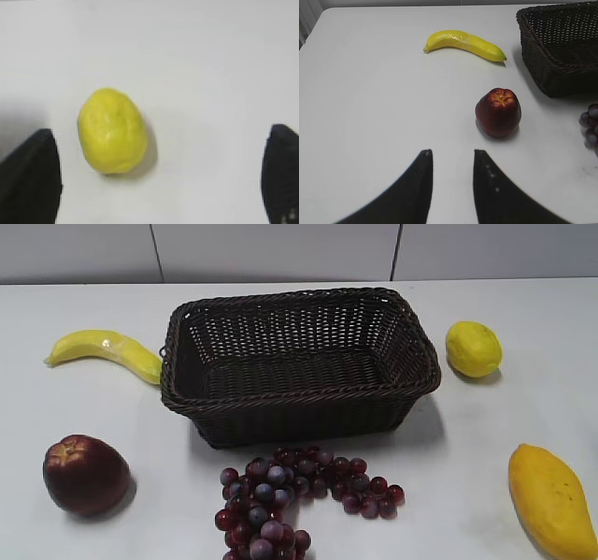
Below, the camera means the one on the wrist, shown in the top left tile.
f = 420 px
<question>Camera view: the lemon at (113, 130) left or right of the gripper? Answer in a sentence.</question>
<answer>In the photo, the lemon at (113, 130) is found to the left of the gripper.</answer>
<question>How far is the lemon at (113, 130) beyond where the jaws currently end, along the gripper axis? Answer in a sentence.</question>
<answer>Counting only the direction the gripper points, the lemon at (113, 130) is ahead of the jaw tips by 0.207m.</answer>
